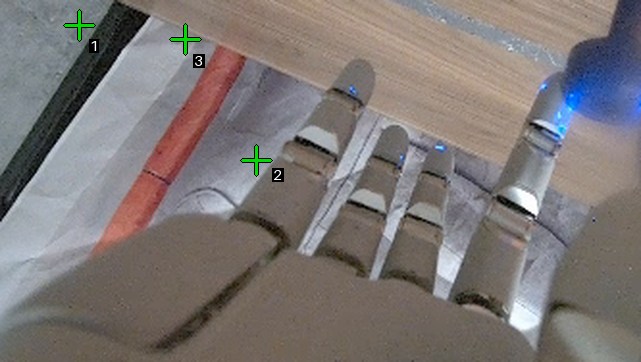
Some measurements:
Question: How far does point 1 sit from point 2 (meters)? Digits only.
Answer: 0.259

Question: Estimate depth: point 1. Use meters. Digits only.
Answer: 0.614

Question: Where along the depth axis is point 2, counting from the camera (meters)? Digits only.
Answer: 0.561

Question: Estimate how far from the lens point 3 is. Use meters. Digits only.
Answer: 0.599

